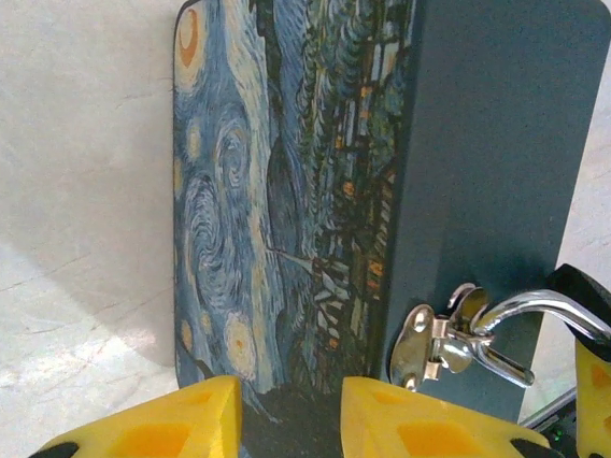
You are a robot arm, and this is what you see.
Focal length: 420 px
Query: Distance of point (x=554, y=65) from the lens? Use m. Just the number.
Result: 0.106
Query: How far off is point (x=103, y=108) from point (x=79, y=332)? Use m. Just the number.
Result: 0.096
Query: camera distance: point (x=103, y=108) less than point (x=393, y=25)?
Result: No
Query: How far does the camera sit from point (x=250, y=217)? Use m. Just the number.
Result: 0.131
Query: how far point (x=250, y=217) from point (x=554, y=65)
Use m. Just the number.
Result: 0.090
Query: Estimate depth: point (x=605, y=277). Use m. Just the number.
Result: 0.449
